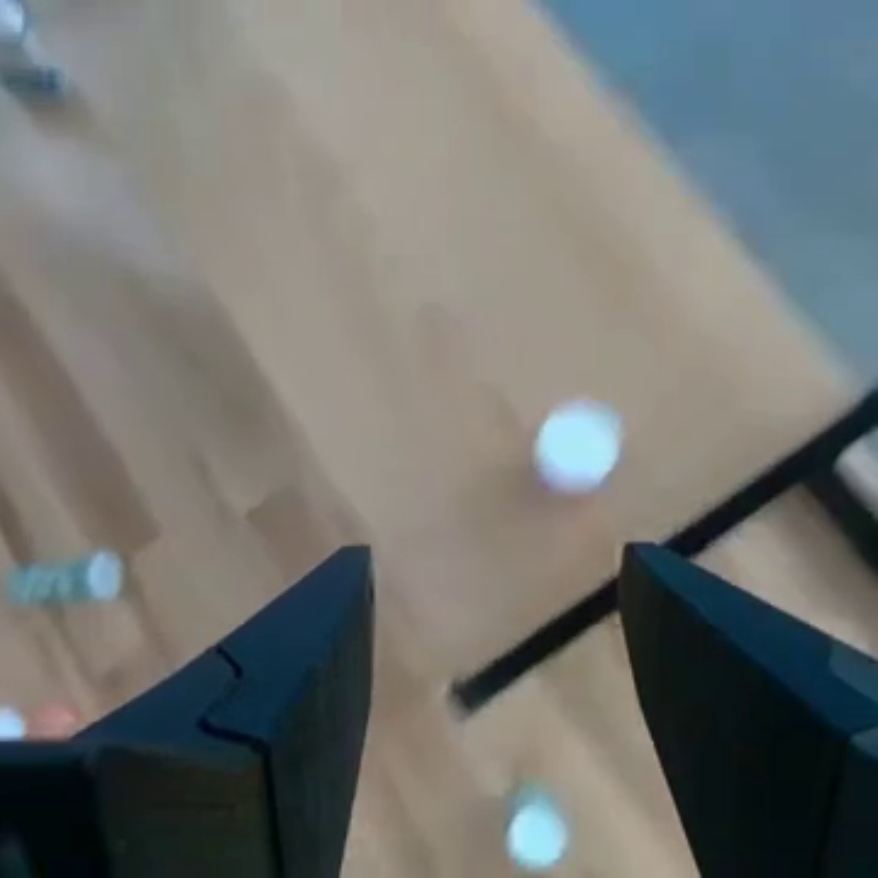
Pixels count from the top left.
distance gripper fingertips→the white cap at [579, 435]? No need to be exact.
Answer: ~15 centimetres
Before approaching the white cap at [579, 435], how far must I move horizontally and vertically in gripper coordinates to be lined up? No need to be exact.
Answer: 4 centimetres to the right, 3 centimetres down
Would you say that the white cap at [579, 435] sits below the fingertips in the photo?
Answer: no
